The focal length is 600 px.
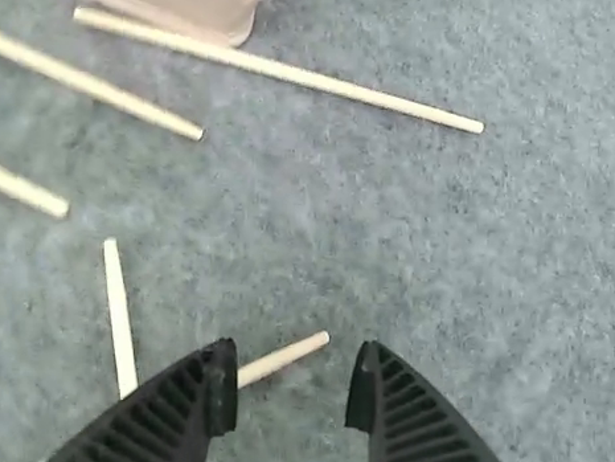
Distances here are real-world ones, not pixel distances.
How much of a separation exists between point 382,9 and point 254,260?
0.143m

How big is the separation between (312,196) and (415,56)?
0.323ft

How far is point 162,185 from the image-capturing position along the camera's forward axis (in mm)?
208

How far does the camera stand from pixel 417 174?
0.266 meters

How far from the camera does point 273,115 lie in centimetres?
23.8

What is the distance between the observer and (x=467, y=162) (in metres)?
0.284

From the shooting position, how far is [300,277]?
8.83 inches

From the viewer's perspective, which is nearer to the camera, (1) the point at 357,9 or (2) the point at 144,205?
(2) the point at 144,205

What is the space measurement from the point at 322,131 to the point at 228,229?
0.062 metres

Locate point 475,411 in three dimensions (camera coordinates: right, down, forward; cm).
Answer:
(6.8, 7.3, 24.6)

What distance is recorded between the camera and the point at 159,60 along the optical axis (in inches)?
8.75

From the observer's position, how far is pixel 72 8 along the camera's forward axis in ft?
0.700

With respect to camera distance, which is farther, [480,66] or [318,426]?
[480,66]

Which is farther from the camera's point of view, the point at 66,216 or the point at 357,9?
the point at 357,9

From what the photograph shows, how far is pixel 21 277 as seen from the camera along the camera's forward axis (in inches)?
7.15

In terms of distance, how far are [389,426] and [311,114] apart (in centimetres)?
16.5

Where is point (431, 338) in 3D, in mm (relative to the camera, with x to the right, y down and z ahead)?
(50, 43, 245)

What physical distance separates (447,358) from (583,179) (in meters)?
0.140

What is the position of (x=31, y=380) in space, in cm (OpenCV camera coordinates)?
(-8.3, 4.5, 17.5)

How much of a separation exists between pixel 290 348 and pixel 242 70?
0.359ft

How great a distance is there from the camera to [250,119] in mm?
233
